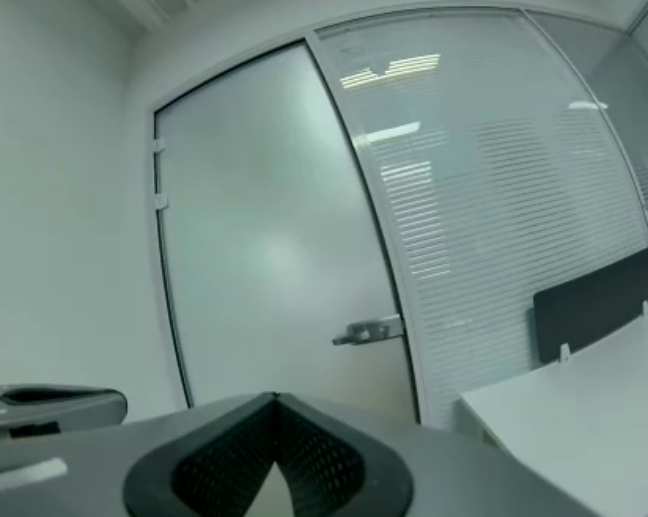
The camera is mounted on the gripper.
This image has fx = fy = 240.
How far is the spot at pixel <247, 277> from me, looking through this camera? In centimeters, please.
~81.3 cm
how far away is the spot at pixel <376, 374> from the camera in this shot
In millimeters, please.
~710 mm
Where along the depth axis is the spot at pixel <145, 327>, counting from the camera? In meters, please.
~0.796 m
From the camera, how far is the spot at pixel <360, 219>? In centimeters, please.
~79.5 cm
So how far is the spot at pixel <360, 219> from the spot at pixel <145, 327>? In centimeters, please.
~96.4 cm
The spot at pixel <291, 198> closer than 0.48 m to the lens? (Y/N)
N
